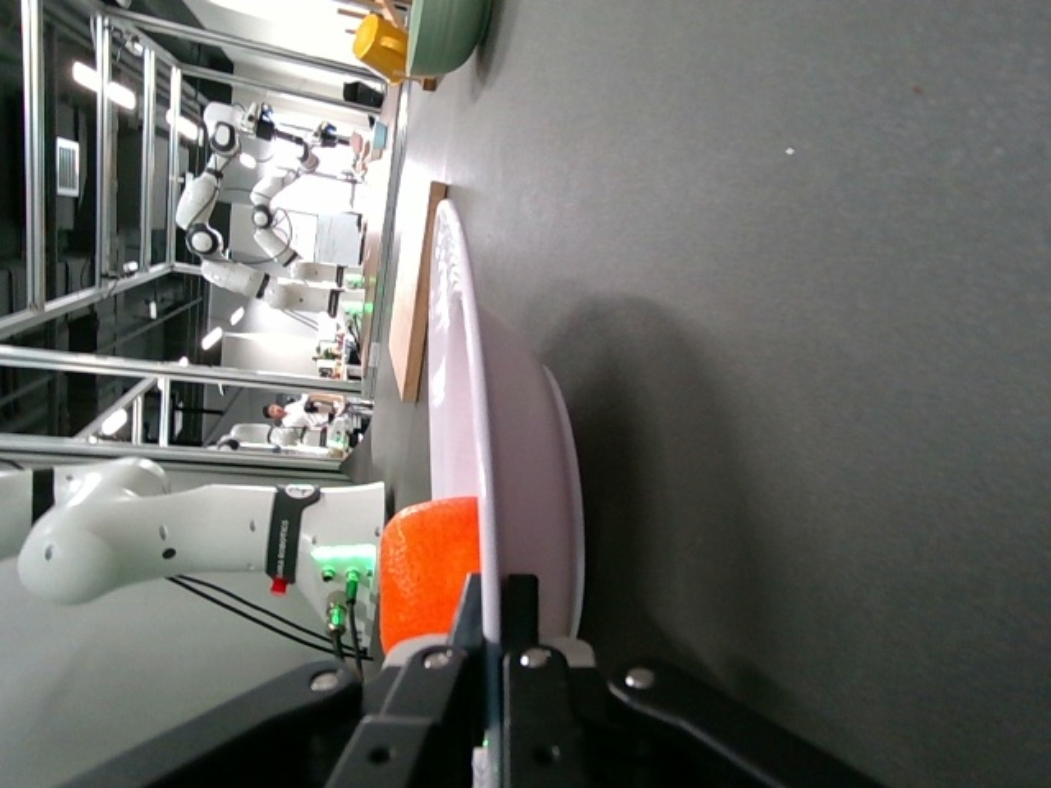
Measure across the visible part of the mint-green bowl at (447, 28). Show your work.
True span ~ 5.9 cm
Edges: (409, 38), (480, 38)
Apparent span = 480 - 409 = 71 px
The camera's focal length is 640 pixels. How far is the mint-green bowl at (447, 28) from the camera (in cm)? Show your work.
Distance = focal length * true span / apparent span = 640 * 5.9 / 71 = 53.2 cm
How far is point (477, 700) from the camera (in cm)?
12.7
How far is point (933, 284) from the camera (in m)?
0.10
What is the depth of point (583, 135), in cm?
27.1
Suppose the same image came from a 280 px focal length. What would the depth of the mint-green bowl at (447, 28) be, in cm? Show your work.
Distance = focal length * true span / apparent span = 280 * 5.9 / 71 = 23.3 cm
